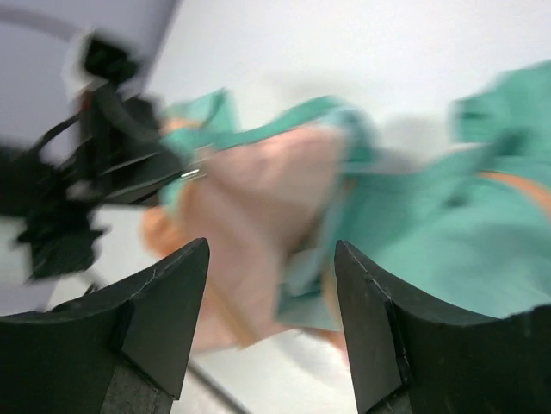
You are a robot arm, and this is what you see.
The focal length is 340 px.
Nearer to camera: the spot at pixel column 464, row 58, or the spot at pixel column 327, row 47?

the spot at pixel column 464, row 58

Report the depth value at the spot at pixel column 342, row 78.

0.431m

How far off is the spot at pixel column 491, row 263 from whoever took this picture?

0.235m

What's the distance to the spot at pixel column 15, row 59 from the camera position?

0.605m

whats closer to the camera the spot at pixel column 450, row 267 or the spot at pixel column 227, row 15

the spot at pixel column 450, row 267

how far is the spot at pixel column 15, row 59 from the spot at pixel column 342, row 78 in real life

0.596m

